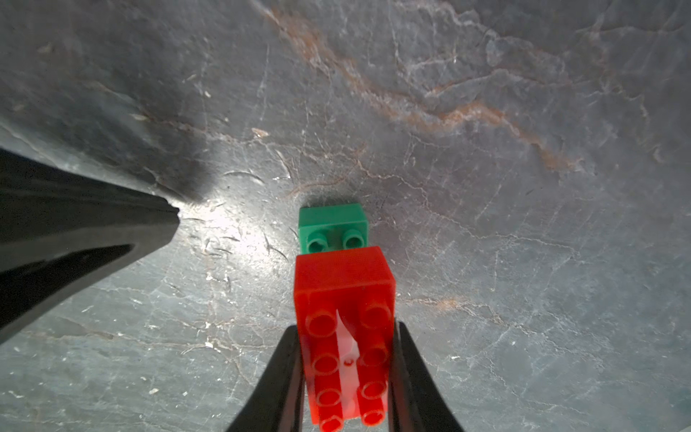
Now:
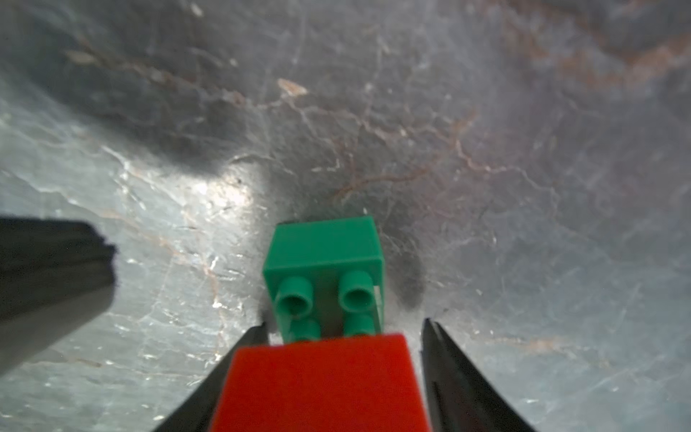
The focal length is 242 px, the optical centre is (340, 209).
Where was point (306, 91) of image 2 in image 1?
[268, 134]
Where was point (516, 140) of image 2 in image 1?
[392, 159]
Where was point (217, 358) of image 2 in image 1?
[207, 326]
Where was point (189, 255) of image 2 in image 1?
[192, 238]
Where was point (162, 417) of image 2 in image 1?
[157, 390]
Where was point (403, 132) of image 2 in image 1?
[326, 156]
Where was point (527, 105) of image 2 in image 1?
[393, 140]
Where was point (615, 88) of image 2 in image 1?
[439, 131]
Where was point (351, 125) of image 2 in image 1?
[295, 152]
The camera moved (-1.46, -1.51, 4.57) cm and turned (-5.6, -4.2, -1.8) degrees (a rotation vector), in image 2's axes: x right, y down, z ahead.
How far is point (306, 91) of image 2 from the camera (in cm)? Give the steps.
Same point in image 1: (268, 134)
Lens distortion: small, but non-square pixels can throw off triangulation
Depth by eye ≈ 6.0 cm
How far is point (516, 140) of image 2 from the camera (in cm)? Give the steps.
Same point in image 1: (392, 159)
Lens distortion: small
Corrected for the turn = (392, 159) rotated by (5.6, 4.2, 1.8) degrees = (415, 135)
Disparity in x = 415 − 516 = -101 px
Pixels from centre = 415 − 340 = 75 px
Depth = (focal length × move right − pixels from centre × move ahead) ÷ disparity = (242 × (-1.46) − 75 × 4.57) ÷ (-101) = (-353.32 − 342.75) ÷ (-101) = -696.07 ÷ (-101) = 6.9 cm
